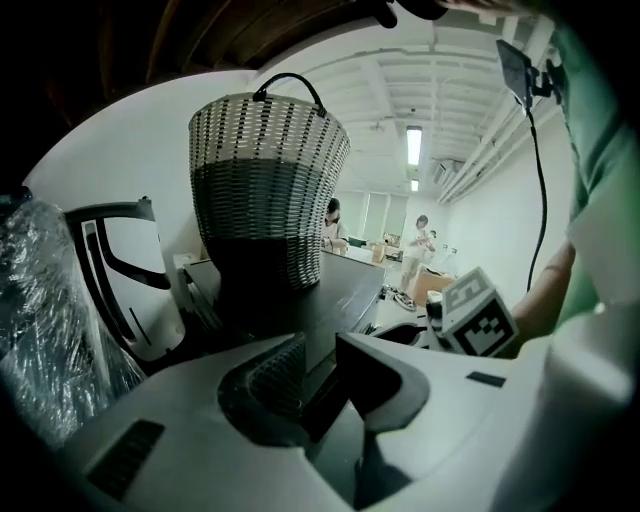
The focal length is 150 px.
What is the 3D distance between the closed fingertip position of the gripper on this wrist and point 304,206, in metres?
0.270

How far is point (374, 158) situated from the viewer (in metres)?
3.017

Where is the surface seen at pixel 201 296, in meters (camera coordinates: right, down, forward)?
(-0.275, 0.093, 0.296)

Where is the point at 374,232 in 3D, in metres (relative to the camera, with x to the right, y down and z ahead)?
(2.071, -0.907, 5.400)

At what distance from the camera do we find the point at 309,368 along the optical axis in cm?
18.1

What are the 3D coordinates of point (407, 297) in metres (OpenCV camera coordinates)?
(1.658, 0.765, 2.544)

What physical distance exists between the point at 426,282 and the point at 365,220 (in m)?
3.631

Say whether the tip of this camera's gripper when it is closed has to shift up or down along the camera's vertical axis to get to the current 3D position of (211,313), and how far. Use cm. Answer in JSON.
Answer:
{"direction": "down", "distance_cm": 6.1}

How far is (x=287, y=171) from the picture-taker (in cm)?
26.4

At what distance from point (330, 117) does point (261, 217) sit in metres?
0.263

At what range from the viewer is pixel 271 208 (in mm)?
278

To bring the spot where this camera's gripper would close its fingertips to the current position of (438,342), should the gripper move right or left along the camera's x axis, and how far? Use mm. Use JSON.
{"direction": "right", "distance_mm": 132}

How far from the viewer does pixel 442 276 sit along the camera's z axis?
7.268 ft

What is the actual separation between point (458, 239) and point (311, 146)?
4373mm

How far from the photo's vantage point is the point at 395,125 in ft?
5.233

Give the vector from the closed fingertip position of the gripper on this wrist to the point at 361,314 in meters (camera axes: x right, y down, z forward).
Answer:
(0.085, 0.073, 0.202)

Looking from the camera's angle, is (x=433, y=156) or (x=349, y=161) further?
(x=349, y=161)

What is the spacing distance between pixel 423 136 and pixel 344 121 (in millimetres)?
1274

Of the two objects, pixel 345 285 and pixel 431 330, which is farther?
pixel 345 285

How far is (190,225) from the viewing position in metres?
1.039

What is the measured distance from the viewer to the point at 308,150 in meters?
0.267

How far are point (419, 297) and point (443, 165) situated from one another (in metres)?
2.722

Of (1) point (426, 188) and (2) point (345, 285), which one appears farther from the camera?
(1) point (426, 188)

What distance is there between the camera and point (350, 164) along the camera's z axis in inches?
144.65

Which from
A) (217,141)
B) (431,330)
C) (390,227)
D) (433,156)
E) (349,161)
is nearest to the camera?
(431,330)

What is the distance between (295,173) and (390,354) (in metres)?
0.309

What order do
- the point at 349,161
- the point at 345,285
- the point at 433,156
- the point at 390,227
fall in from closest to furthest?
the point at 345,285 < the point at 433,156 < the point at 349,161 < the point at 390,227
